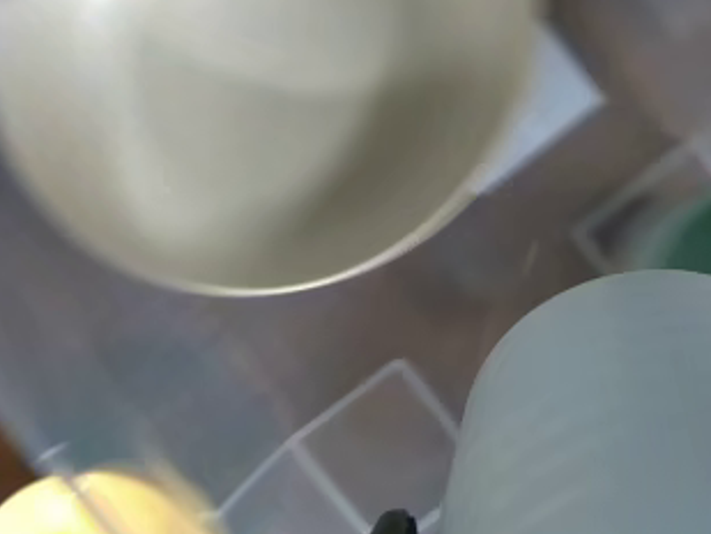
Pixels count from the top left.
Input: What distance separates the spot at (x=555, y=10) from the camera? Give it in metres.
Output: Roughly 0.337 metres.
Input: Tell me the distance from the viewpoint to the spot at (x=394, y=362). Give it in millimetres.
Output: Roughly 365 millimetres.
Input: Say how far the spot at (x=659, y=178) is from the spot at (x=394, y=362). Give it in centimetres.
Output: Roughly 15.4 centimetres.
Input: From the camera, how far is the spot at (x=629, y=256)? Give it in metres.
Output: Roughly 0.344 metres.
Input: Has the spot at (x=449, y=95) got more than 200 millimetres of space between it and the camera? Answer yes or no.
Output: Yes.
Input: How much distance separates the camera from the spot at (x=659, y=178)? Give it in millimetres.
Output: Roughly 339 millimetres.
